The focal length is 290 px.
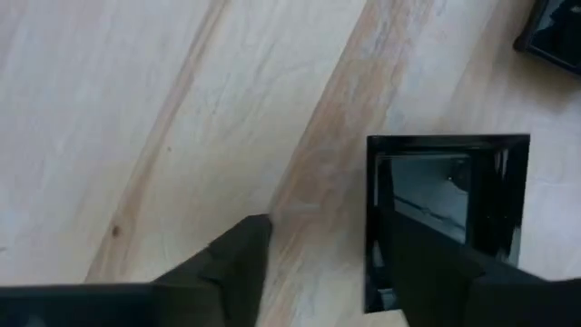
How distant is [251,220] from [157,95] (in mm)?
51

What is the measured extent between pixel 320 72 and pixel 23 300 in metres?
0.096

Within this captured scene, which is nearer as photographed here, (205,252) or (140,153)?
(205,252)

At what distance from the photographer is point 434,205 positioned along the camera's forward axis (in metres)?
0.104

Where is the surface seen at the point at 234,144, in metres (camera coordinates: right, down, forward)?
(-0.020, -0.007, 0.102)

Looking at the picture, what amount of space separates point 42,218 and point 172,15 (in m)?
0.077

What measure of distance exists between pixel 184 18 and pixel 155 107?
3.0cm

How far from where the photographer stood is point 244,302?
0.243 ft

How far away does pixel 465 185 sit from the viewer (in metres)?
0.104

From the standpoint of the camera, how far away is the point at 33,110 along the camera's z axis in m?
0.090

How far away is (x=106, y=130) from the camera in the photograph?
3.71 inches

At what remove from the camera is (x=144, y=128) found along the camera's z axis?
0.316ft

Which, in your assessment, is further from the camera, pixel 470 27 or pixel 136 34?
pixel 470 27

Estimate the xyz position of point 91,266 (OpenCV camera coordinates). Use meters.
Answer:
(-0.068, 0.034, 0.098)

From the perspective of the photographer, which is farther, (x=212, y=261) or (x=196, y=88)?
(x=196, y=88)

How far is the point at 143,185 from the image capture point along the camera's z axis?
0.099m

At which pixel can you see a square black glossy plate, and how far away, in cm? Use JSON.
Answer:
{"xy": [454, 183], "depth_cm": 10.3}

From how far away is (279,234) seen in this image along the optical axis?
0.360ft
